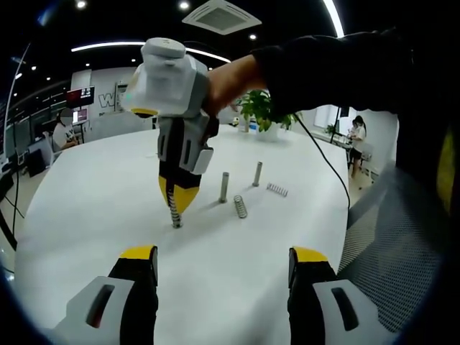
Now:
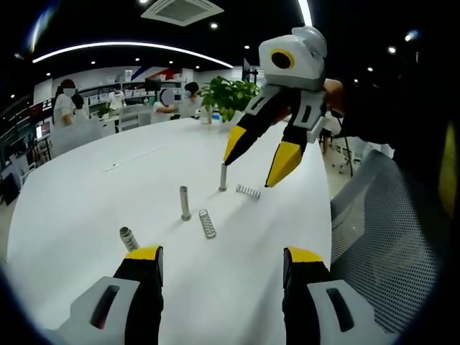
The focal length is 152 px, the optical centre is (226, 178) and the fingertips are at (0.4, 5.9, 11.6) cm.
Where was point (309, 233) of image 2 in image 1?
[325, 233]
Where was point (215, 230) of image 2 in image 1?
[247, 213]
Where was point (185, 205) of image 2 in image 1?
[224, 189]
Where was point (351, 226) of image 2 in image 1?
[365, 232]
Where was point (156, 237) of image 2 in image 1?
[195, 213]
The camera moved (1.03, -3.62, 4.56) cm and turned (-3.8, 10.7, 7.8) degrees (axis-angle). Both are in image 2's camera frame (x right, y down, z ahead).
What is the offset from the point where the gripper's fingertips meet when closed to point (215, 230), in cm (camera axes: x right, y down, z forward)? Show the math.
Same point in image 1: (247, 213)
Lens distortion: small
Without the rotation = (247, 213) rotated by (3.8, -10.7, -7.8) degrees = (222, 201)
Parallax in y = 201 - 230 = -29 px
Pixels from centre = 201 - 178 = 23 px
Depth = (focal length × move down - pixels from centre × move ahead) / parallax = (152 × (-3.62) - 23 × 4.56) / (-29) = (-550.24 - 104.88) / (-29) = -655.12 / (-29) = 22.6 cm
Right of the camera ≈ -1.6 cm
Down from the camera ≈ 8.1 cm
From the fingertips = (right, down, depth) - fingertips = (-1.6, 8.1, 22.6) - (0.4, 5.9, 11.6) = (-2.0, 2.2, 11.0) cm
Between the fingers? no
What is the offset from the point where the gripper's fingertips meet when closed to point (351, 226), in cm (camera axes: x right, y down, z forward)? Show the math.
Same point in image 1: (365, 232)
Lens distortion: too large to triangulate
Depth ≈ 20.6 cm
Right of the camera ≈ 24.0 cm
Down from the camera ≈ 9.1 cm
From the fingertips = (right, down, depth) - fingertips = (24.0, 9.1, 20.6) - (0.4, 5.9, 11.6) = (23.6, 3.2, 9.0) cm
Between the fingers? no
